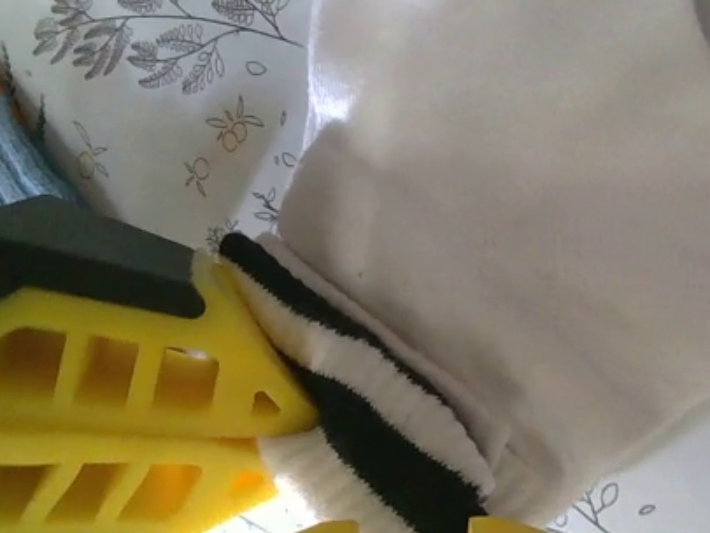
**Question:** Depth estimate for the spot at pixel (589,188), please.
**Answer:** Approx. 0.115 m.

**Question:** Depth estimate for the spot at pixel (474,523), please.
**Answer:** Approx. 0.085 m.

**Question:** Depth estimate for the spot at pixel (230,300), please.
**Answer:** Approx. 0.112 m.

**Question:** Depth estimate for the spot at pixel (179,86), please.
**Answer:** Approx. 0.181 m.

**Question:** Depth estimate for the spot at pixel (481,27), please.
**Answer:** Approx. 0.123 m.

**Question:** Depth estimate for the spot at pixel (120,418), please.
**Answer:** Approx. 0.105 m.

